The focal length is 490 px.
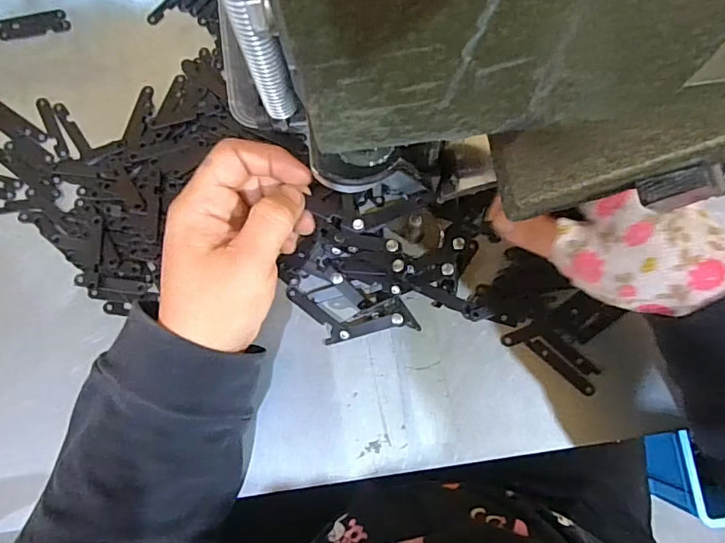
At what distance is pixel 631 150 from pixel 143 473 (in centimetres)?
25.8

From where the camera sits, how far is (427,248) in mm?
329

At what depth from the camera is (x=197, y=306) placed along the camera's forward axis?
0.796 ft

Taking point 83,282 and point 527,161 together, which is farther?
point 83,282

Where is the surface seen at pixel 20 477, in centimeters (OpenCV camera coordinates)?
(-21.5, 13.0, 32.5)

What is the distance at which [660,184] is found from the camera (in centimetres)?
14.8

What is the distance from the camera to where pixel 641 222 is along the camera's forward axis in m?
0.215

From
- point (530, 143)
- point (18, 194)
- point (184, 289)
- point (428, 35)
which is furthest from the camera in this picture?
point (18, 194)

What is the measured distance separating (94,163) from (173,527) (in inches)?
9.87

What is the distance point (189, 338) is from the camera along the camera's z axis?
9.70 inches

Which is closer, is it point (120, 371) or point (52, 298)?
point (120, 371)

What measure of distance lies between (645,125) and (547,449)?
0.233 metres

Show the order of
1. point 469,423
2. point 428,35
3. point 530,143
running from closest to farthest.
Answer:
point 428,35
point 530,143
point 469,423

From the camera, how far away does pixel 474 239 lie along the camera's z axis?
0.341 m

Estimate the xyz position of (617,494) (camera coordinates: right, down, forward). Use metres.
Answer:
(0.249, 0.218, 0.465)

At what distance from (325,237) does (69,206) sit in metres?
0.183

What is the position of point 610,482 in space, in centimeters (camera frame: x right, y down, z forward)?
(24.2, 20.6, 46.5)

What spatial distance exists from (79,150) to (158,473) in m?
0.241

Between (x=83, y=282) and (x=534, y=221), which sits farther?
(x=83, y=282)

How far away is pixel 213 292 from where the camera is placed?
0.792ft

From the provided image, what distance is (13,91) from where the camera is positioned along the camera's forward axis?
38.0 cm

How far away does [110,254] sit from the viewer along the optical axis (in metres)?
0.348

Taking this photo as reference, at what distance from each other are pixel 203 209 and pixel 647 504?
0.512m
